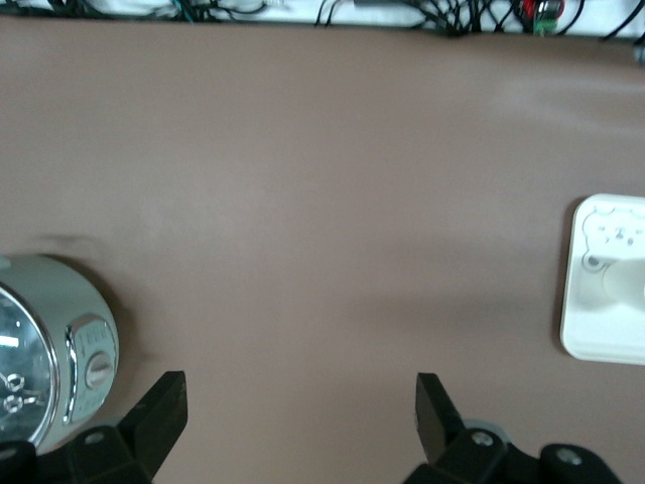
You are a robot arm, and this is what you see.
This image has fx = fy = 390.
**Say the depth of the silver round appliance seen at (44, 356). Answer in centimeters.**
40.3

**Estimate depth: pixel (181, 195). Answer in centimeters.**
53.0

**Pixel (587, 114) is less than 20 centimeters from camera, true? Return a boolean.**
False

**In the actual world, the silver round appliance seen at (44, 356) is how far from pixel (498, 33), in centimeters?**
67.6

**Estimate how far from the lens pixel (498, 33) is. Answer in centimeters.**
52.7

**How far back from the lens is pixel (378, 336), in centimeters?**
53.5

